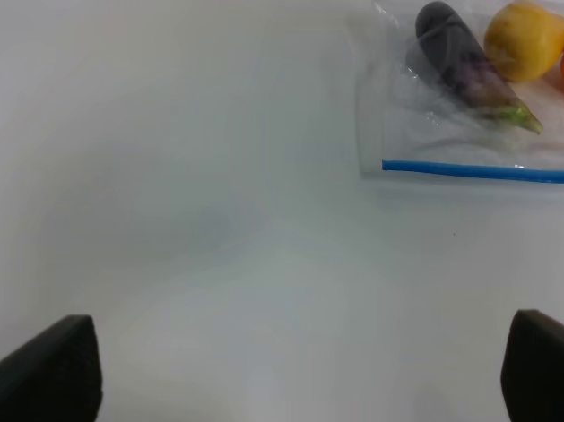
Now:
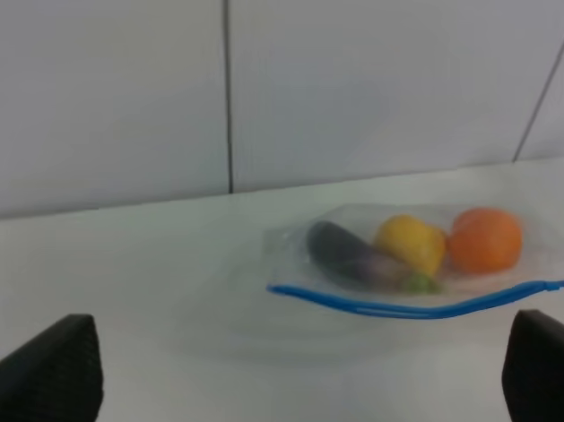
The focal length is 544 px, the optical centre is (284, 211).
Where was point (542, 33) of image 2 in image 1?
out of view
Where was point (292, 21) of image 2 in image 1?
out of view
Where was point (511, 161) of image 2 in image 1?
out of view
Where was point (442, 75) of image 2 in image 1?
out of view
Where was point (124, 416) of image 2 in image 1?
[182, 84]
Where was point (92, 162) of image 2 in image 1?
out of view
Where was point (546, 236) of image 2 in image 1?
out of view
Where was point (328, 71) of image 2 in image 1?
out of view
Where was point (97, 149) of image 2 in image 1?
out of view
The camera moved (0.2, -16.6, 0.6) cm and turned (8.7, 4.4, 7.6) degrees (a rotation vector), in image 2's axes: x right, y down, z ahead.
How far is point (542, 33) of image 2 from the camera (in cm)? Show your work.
Same point in image 1: out of view, so can't triangulate
Depth by eye ≈ 62.9 cm
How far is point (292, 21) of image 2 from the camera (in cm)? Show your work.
Same point in image 1: out of view, so can't triangulate
Depth by eye ≈ 53.3 cm
